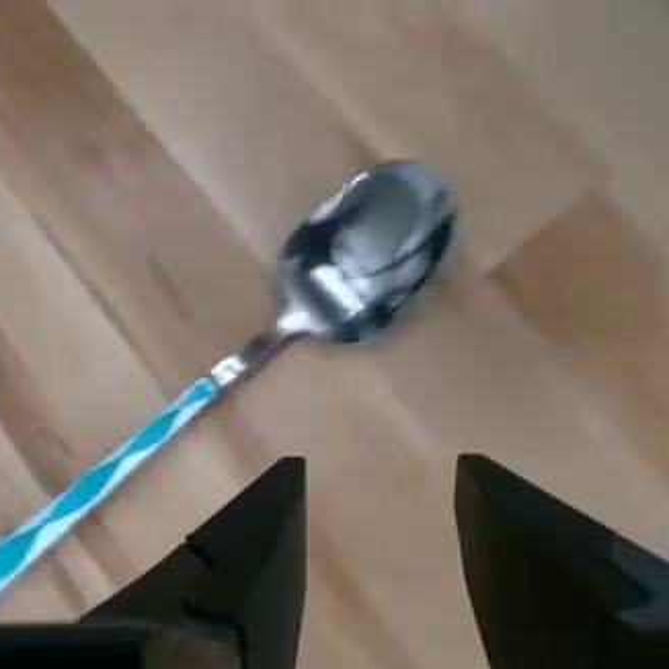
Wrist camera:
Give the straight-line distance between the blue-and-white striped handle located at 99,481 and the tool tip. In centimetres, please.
About 9.9 centimeters.

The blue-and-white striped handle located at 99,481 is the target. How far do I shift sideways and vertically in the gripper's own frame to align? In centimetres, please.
Left 7.1 centimeters, down 3.5 centimeters.

